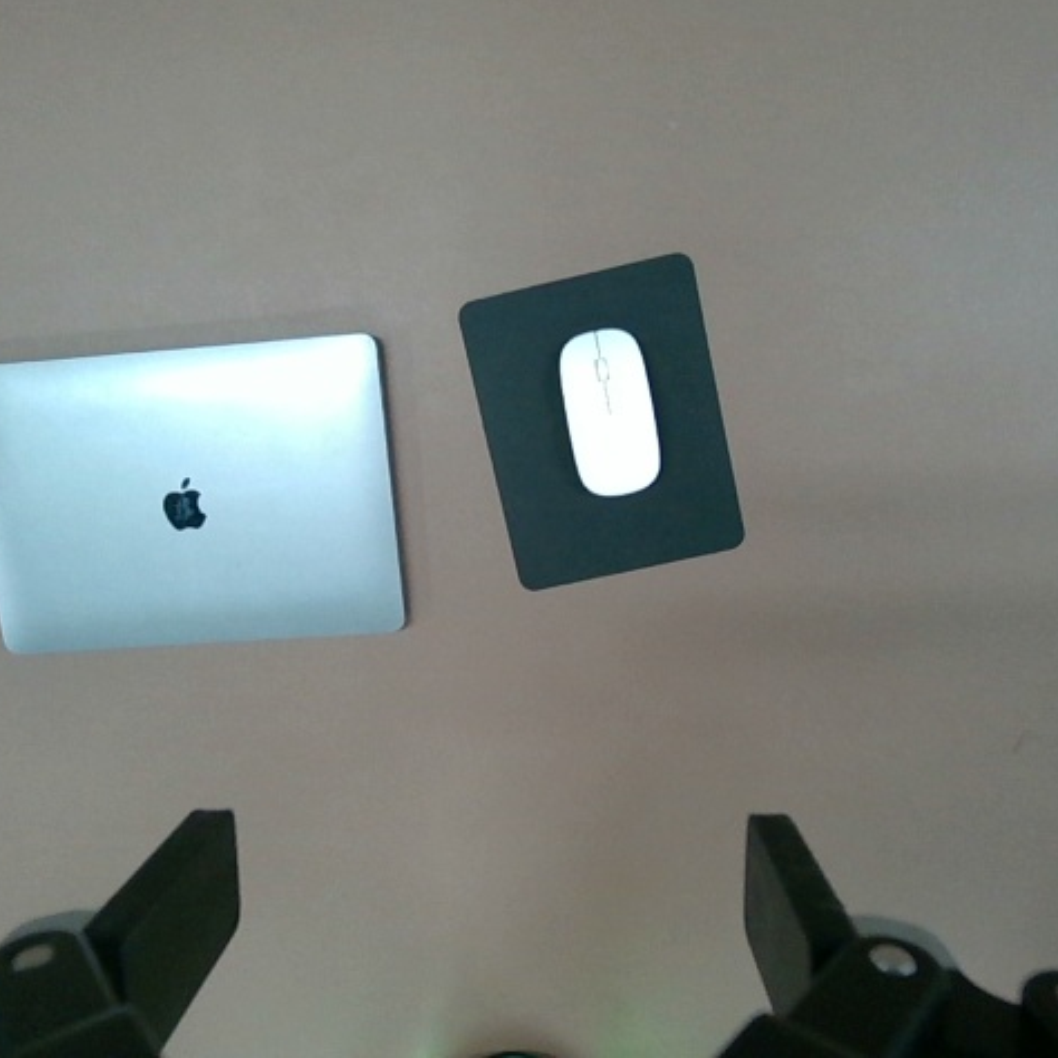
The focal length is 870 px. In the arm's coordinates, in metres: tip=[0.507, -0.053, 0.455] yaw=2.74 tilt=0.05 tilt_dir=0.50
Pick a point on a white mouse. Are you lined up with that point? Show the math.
White mouse: pixel (599, 367)
Spot straight below the gripper: (552, 535)
Error right in the image ~ 0.035 m
Error up in the image ~ 0.116 m
Image right, in the arm's axes = (cos(yaw), sin(yaw)) = (cos(2.74), sin(2.74)) = (-0.920, 0.391)
Image up, in the arm's axes = (-sin(yaw), cos(yaw)) = (-0.391, -0.920)
Move = error right * image right + error up * image up = 0.035 * (-0.920, 0.391) + 0.116 * (-0.391, -0.920) = (-0.078, -0.093) m
New position = tip + move = (0.507, -0.053) + (-0.078, -0.093) = (0.429, -0.146) m
Distance to move = sqrt((-0.078)**2 + (-0.093)**2) = 0.121 m
Lined up (within 0.02 m)? 0.121 >= 0.02, so no
